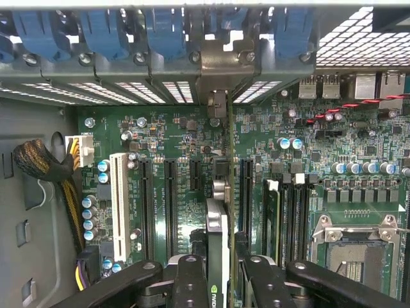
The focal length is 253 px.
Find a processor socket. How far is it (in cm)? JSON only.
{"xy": [356, 251], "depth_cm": 21.2}
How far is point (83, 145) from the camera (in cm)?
18.4
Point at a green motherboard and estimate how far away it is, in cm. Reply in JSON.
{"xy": [174, 128], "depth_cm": 20.3}
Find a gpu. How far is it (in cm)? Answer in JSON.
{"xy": [217, 221], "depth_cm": 13.3}
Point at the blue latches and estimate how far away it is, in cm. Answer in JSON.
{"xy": [103, 32], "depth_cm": 7.8}
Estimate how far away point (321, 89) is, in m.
0.188
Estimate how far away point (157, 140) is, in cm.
20.4
